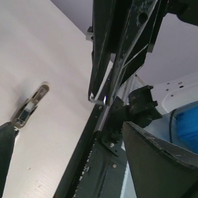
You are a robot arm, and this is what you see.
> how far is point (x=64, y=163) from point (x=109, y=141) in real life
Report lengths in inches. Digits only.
6.1
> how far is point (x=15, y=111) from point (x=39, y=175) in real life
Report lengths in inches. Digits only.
5.5
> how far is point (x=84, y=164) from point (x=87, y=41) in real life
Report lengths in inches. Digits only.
17.3
